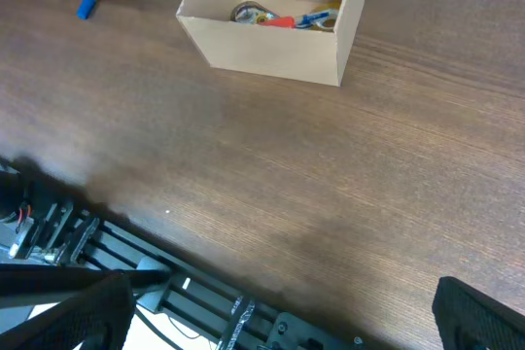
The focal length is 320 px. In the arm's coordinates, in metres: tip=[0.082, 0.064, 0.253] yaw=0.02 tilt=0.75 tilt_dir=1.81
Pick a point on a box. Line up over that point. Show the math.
Box: pixel (293, 53)
Spot straight below the gripper: (333, 275)
Error right in the image: about -0.033 m
Error up in the image: about 0.243 m
Image right, in the arm's axes = (cos(yaw), sin(yaw)) = (cos(0.02), sin(0.02)) = (1.000, 0.020)
Image up, in the arm's axes = (-sin(yaw), cos(yaw)) = (-0.020, 1.000)
Move = error right * image right + error up * image up = -0.033 * (1.000, 0.020) + 0.243 * (-0.020, 1.000) = (-0.038, 0.242) m
Target = tip + move = (0.082, 0.064) + (-0.038, 0.242) = (0.044, 0.306) m
Length of the move = sqrt((-0.038)^2 + 0.242^2) = 0.245 m
Lined up before the move (within 0.02 m)? 0.245 >= 0.02, so no
